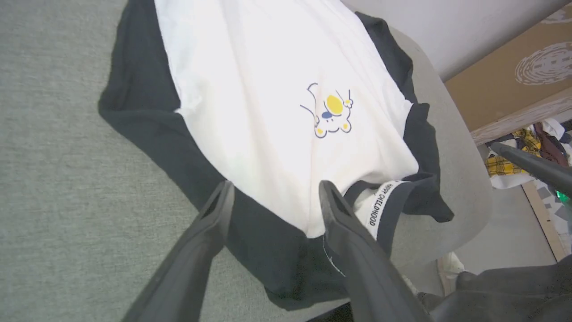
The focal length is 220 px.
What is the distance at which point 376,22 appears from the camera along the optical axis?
36.8 cm

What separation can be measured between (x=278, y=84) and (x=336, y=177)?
0.341ft

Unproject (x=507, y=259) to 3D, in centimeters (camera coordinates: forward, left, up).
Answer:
(106.4, -114.7, -53.5)

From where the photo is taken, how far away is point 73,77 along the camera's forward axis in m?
0.135

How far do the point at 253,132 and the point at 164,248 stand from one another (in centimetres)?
10.1

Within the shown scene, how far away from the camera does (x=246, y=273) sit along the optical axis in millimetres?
157

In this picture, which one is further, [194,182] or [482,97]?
[482,97]

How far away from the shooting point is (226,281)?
150 mm

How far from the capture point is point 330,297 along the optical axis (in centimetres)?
15.3

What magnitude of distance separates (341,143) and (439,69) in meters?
0.997

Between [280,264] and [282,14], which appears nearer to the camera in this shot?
[280,264]

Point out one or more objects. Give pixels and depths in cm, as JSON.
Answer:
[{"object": "brown board", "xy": [505, 76], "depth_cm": 71.6}]

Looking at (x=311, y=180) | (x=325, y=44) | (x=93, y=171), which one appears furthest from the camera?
(x=325, y=44)

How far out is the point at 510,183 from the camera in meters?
1.050

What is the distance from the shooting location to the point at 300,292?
156 mm

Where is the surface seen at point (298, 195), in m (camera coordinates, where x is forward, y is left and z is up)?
(0.177, -0.011, -0.033)

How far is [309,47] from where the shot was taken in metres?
0.257

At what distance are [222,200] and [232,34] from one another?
0.598 feet
